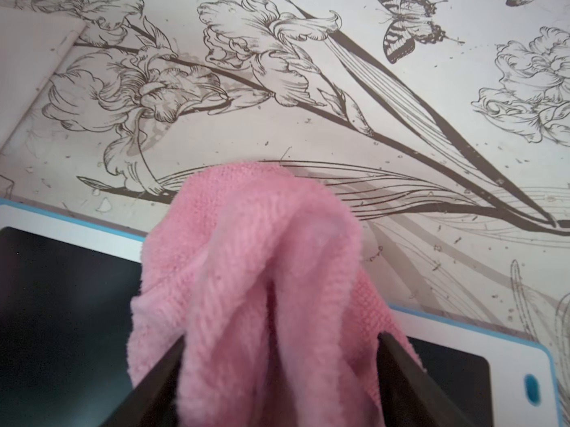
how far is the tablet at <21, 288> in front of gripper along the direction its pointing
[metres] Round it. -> Approx. 0.03 metres.
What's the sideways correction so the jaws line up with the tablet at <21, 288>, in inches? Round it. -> Left 5 inches.
